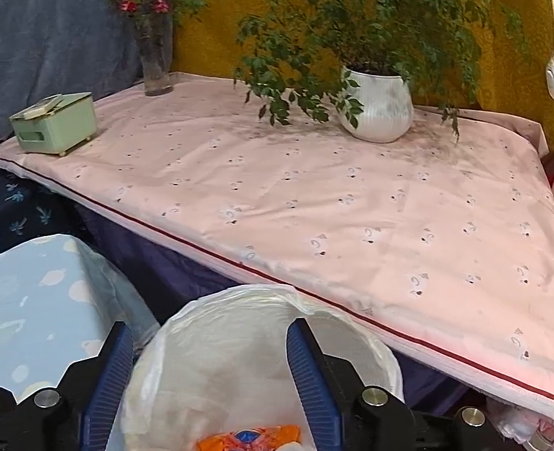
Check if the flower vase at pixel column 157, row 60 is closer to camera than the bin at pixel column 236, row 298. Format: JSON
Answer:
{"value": false}
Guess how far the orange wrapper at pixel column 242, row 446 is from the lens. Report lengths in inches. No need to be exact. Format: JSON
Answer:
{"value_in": 17}
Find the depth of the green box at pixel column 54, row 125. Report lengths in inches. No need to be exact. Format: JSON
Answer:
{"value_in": 24}
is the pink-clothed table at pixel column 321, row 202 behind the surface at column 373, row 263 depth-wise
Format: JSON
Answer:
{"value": true}
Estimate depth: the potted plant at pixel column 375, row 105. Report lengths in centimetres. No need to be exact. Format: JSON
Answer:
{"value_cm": 60}
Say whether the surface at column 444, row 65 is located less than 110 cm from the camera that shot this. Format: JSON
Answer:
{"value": true}
